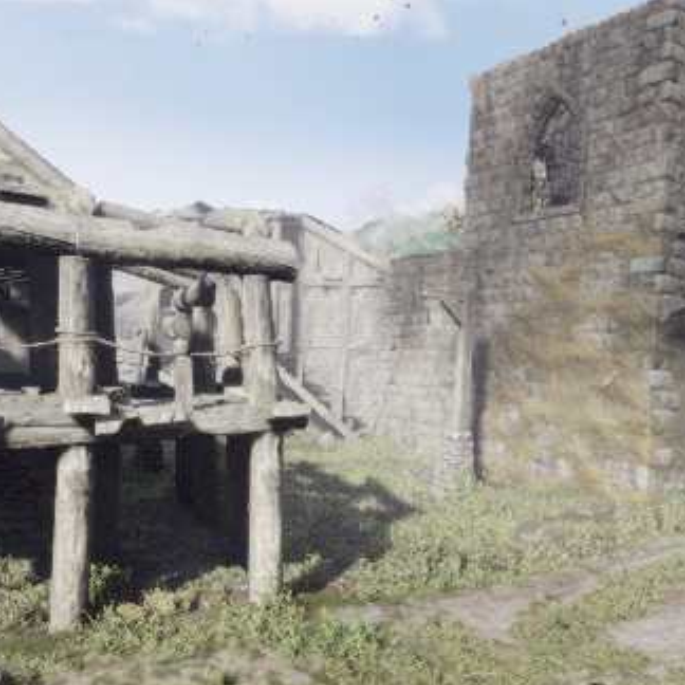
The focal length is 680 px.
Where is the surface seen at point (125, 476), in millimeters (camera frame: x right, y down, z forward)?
(-5821, 3621, 17869)

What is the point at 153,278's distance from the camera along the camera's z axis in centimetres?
1549

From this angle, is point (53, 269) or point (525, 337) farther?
point (525, 337)

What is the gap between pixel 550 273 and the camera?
56.4 ft

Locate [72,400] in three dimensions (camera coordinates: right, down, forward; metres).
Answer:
(-3.01, 0.66, 7.45)

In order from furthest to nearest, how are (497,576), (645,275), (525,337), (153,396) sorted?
(525,337) → (645,275) → (153,396) → (497,576)

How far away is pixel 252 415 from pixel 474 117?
14.1 metres

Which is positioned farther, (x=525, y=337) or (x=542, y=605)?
(x=525, y=337)

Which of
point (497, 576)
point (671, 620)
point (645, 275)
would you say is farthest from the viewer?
point (645, 275)

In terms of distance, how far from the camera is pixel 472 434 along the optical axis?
19.0 meters

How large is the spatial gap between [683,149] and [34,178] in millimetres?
13443

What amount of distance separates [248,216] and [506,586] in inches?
249

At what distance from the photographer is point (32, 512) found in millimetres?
9779

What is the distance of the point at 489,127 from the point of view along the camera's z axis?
63.3 ft

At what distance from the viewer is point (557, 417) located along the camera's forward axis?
658 inches

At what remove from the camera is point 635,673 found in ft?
22.7

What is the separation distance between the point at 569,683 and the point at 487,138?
51.5 feet

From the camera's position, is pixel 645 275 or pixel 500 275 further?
pixel 500 275

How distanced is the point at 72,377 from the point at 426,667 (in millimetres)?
5196

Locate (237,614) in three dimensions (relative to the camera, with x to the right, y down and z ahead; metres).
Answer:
(-1.31, 3.40, 8.30)

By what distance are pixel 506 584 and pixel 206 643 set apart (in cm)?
438

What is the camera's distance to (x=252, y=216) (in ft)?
31.4

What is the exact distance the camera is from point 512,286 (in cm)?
1819
